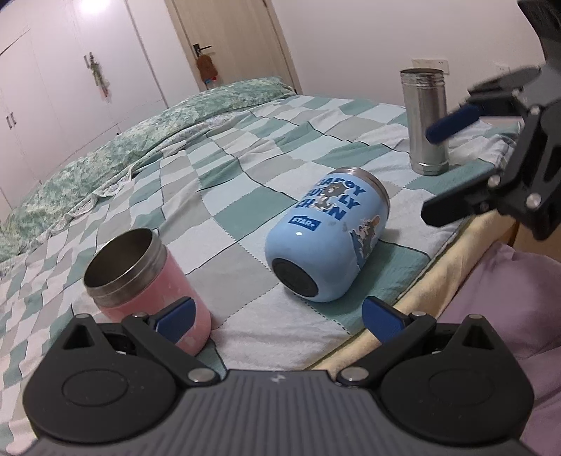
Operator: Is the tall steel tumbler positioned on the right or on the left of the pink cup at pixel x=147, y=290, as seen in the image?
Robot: right
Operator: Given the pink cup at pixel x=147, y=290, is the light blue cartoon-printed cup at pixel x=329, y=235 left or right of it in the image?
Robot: right
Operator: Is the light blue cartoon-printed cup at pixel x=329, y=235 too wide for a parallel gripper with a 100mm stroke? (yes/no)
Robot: No
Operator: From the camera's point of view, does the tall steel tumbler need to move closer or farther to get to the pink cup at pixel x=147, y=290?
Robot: closer
